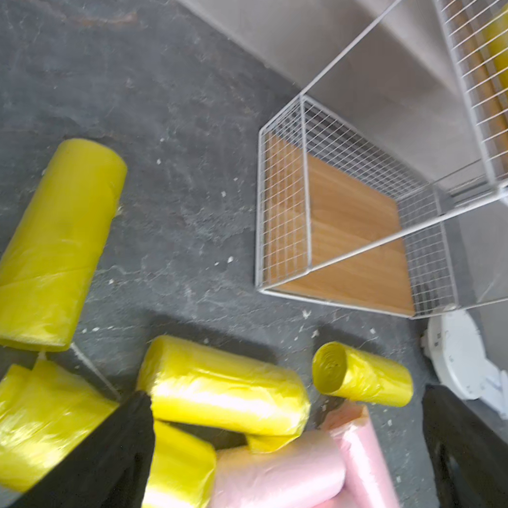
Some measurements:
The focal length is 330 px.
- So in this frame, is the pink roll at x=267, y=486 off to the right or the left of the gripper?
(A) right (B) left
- B
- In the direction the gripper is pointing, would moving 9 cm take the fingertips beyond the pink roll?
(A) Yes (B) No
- A
